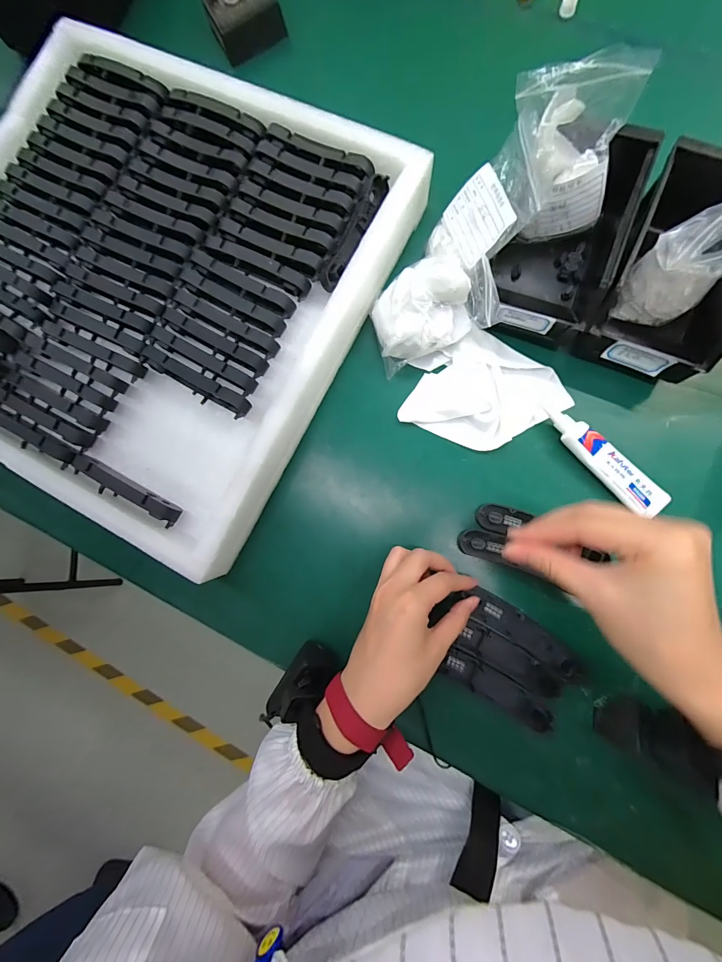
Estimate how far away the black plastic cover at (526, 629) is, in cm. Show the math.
Opposite edges: (471, 592), (581, 671)
Actual size ≈ 12.3 cm
Size in the image = √((581 - 471)² + (671 - 592)²) = 135 px
Focal length ≈ 370 px
Distance from the camera = focal length · actual size / size in the image = 370 · 12.3 / 135 = 33.7 cm
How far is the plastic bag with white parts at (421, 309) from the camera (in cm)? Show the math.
Opposite edges: (375, 334), (470, 284)
Actual size ≈ 10.4 cm
Size in the image = √((470 - 375)² + (334 - 284)²) = 107 px
Distance from the camera = focal length · actual size / size in the image = 370 · 10.4 / 107 = 36.0 cm
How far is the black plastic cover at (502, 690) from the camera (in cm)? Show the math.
Opposite edges: (445, 657), (552, 724)
Actual size ≈ 11.4 cm
Size in the image = √((552 - 445)² + (724 - 657)²) = 126 px
Distance from the camera = focal length · actual size / size in the image = 370 · 11.4 / 126 = 33.5 cm
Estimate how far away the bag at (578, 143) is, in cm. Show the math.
Opposite edges: (589, 55), (589, 228)
Actual size ≈ 15.6 cm
Size in the image = 228 - 55 = 173 px
Distance from the camera = focal length · actual size / size in the image = 370 · 15.6 / 173 = 33.4 cm
